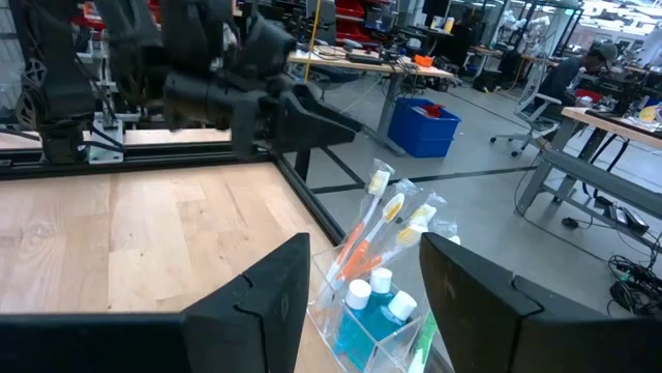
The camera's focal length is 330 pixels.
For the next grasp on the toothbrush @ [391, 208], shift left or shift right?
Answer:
right
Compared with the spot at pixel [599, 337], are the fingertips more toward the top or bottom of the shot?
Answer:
top
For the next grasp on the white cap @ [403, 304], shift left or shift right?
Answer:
right
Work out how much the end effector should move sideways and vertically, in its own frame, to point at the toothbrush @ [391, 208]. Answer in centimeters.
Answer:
right: 4.8 / down: 8.1
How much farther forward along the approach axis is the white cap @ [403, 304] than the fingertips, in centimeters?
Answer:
17.8
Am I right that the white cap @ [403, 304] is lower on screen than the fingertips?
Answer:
yes
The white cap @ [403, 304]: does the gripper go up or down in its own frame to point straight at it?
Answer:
down
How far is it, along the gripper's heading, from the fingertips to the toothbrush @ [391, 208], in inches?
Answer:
8.4
